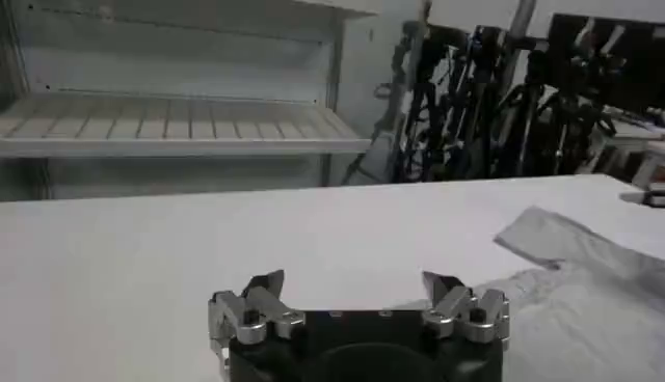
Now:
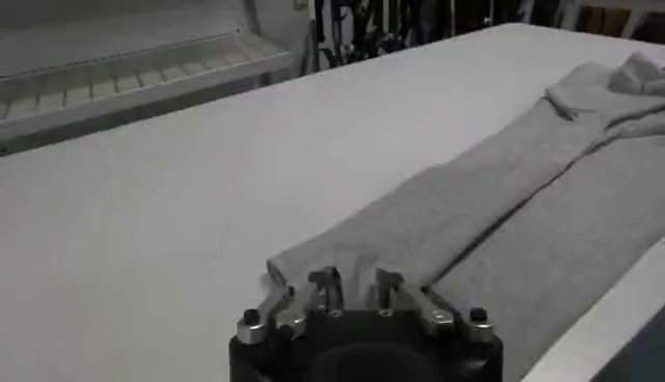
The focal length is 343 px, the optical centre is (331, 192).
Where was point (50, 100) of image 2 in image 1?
[125, 127]
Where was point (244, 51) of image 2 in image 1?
[321, 126]
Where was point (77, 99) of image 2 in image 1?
[150, 134]
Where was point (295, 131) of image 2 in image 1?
[395, 265]
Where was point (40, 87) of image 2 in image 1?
[118, 111]
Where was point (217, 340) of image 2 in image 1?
out of view
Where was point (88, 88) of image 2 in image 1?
[164, 126]
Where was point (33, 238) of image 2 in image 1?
[77, 342]
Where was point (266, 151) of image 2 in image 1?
[363, 286]
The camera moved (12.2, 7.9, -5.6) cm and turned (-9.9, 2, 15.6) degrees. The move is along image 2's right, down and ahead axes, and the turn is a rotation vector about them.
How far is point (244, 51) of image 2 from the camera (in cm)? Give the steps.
Same point in image 1: (321, 126)
Lens distortion: small
Corrected for the turn = (321, 126) rotated by (9.9, -2, -15.6) degrees = (282, 69)
Parallax in x = 282 − 244 = 38 px
Pixels from centre = 282 − 331 = -49 px
Depth = (focal length × move right − pixels from centre × move ahead) ÷ parallax = (343 × 12.2 − (-49) × (-5.6)) ÷ 38 = (4184.6 − 274.4) ÷ 38 = 3910.2 ÷ 38 = 102.9 cm
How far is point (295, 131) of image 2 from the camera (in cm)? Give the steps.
Same point in image 1: (395, 265)
Lens distortion: small
Corrected for the turn = (395, 265) rotated by (9.9, -2, -15.6) degrees = (391, 187)
Parallax in x = 391 − 295 = 96 px
Pixels from centre = 391 − 331 = 60 px
Depth = (focal length × move right − pixels from centre × move ahead) ÷ parallax = (343 × 12.2 − 60 × (-5.6)) ÷ 96 = (4184.6 − (-336)) ÷ 96 = 4520.6 ÷ 96 = 47.1 cm
